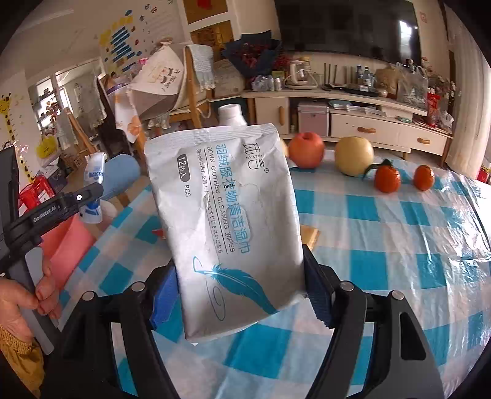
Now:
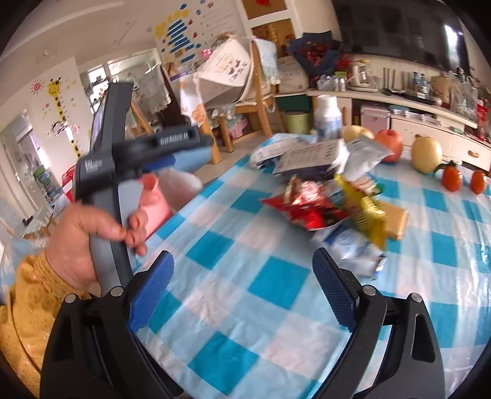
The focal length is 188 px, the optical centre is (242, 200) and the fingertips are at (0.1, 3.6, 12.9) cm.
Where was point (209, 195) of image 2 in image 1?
[119, 225]
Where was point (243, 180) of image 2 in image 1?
[150, 205]
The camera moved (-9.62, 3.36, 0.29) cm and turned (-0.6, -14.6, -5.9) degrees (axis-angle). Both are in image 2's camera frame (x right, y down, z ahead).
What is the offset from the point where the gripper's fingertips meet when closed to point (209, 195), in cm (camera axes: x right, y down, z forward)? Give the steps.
Same point in image 1: (119, 225)
Lens distortion: too large to triangulate
Estimated depth ≈ 36.6 cm
Right of the camera ≈ -6.6 cm
Down from the camera ≈ -0.9 cm
Offset = (right, down, depth) − fingertips = (-6.6, -0.9, 36.6) − (0.1, 3.6, 12.9) = (-6.7, -4.5, 23.7) cm
Would closing now pinch that exact spot? no
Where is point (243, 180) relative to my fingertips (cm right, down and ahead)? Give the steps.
Same point in image 1: (150, 205)
Lens distortion: too large to triangulate
Estimated depth ≈ 38.5 cm
Right of the camera = (x − centre x) × depth ÷ focal length = (243 − 242) × 38.5 ÷ 188 = 0.2 cm
Down from the camera = (y − centre y) × depth ÷ focal length = (180 − 200) × 38.5 ÷ 188 = -4.1 cm
Offset = (right, down, depth) − fingertips = (0.2, -4.1, 38.5) − (0.1, 3.6, 12.9) = (0.1, -7.7, 25.6) cm
Would closing now pinch that exact spot? no
